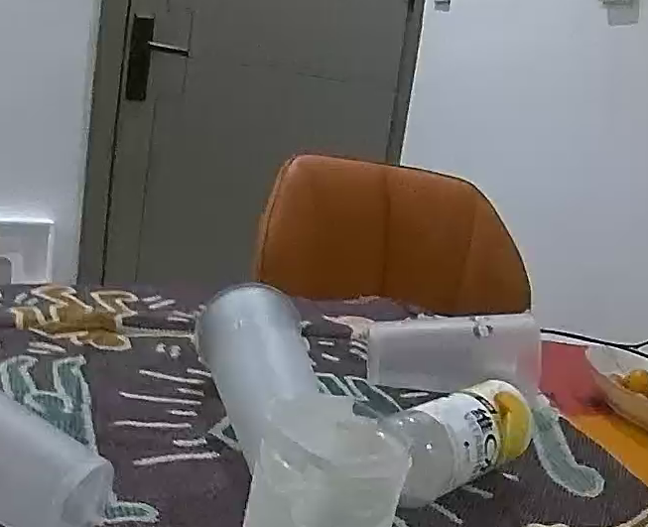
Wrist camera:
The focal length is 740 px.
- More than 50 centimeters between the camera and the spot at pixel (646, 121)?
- Yes
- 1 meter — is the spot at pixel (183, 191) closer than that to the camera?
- No
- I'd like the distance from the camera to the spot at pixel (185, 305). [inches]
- About 30.2 inches
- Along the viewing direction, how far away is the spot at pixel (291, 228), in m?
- About 1.063 meters
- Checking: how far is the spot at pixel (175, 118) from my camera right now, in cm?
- About 193.9 centimeters
